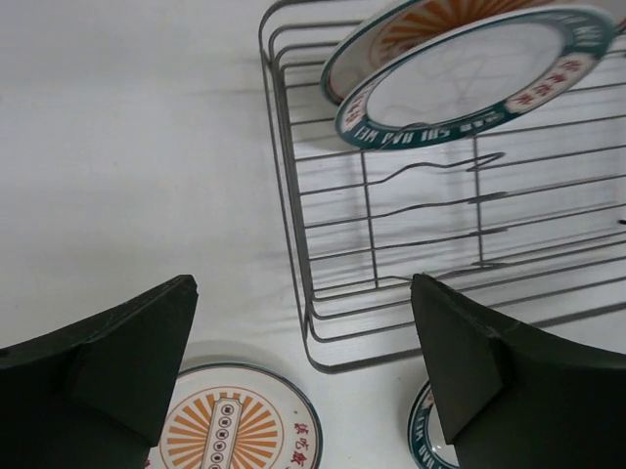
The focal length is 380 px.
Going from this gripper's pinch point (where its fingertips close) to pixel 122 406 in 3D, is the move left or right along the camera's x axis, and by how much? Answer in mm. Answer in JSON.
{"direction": "left", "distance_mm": 41}

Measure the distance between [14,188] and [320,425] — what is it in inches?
14.10

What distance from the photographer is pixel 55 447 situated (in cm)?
7.1

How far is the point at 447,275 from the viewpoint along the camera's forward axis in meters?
0.391

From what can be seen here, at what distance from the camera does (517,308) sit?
0.415 metres

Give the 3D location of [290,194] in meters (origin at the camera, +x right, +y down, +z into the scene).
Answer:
(-0.023, -0.041, 0.348)

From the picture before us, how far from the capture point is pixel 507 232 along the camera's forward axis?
1.286ft

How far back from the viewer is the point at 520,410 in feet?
0.225

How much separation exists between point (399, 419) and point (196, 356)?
9.19 inches

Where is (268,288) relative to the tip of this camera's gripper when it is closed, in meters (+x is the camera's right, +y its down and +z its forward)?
(-0.039, 0.030, 0.216)

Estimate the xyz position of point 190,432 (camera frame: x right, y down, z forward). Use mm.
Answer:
(-127, 195, 384)

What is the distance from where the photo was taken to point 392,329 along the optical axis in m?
0.396

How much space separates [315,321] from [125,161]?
22.6cm

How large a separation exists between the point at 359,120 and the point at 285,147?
7.9cm

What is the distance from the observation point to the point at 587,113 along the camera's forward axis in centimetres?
37.7

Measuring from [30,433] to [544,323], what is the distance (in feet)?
1.563

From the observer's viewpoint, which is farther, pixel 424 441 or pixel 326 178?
pixel 424 441

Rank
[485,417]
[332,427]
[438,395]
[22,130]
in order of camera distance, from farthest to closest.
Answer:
[332,427] > [22,130] > [438,395] > [485,417]

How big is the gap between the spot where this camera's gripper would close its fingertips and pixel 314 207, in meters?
0.210

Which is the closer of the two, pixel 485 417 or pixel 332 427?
pixel 485 417

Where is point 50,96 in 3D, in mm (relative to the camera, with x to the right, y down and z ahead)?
(-212, -115, 302)

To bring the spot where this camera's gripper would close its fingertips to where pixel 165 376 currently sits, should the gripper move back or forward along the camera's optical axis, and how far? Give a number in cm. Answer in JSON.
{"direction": "back", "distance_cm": 3.1}

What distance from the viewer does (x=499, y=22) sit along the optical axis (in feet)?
0.644

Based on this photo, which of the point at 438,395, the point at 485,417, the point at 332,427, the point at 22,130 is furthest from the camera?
the point at 332,427

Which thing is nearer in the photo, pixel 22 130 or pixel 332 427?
pixel 22 130

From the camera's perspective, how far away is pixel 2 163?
30.7cm

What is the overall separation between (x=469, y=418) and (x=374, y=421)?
0.365 m
